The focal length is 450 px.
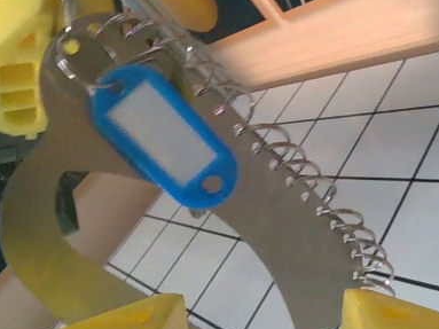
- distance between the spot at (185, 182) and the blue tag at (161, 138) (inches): 0.6
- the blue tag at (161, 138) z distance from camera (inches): 5.0
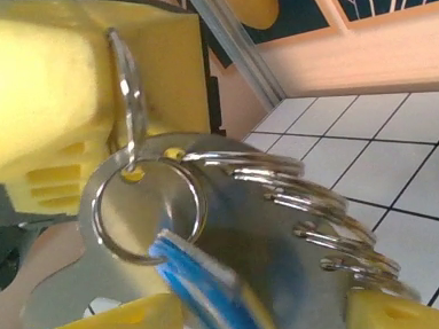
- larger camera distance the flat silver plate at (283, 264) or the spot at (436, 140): spot at (436, 140)
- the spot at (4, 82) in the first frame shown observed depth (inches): 5.4
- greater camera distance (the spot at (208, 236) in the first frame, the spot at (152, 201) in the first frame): spot at (152, 201) in the first frame
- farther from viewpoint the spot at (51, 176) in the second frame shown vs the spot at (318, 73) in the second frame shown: spot at (318, 73) in the second frame shown
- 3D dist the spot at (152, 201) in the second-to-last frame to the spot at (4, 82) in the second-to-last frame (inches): 27.7
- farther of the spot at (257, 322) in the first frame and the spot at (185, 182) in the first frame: spot at (257, 322) in the first frame
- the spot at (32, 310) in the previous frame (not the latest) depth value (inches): 30.2
